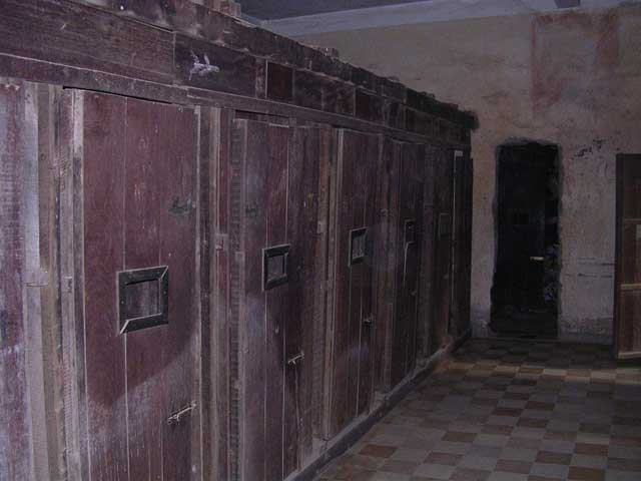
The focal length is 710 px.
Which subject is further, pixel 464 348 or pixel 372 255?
pixel 464 348

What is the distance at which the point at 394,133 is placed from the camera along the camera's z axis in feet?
17.4

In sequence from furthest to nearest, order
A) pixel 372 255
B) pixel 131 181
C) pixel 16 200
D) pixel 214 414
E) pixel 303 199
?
pixel 372 255 → pixel 303 199 → pixel 214 414 → pixel 131 181 → pixel 16 200

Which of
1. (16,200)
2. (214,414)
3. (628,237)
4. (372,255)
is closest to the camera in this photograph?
(16,200)

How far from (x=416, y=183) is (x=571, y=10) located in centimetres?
313

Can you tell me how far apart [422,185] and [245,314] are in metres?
3.08

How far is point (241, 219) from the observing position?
3.18 m

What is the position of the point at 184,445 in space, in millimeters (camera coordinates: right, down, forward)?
(-559, 843, 2914)

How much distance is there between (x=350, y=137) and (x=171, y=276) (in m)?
1.98

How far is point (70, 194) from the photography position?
225 cm

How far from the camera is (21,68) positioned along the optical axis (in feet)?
6.74

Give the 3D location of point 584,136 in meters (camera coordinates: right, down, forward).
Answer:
(2.82, -1.11, 7.57)

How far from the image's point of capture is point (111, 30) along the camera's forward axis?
2375 millimetres

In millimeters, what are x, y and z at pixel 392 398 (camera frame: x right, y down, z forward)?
(556, 1224, 5492)

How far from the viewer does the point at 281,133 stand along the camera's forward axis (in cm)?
354

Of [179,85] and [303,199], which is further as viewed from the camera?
[303,199]

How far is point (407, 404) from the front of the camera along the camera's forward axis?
5660mm

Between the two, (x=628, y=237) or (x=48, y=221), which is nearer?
(x=48, y=221)

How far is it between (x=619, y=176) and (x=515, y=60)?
1.92m

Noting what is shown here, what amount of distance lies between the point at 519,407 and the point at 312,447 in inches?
83.5

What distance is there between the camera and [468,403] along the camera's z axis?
18.7ft

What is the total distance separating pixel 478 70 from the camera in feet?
26.0

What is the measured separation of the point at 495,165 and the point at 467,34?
1.50 metres
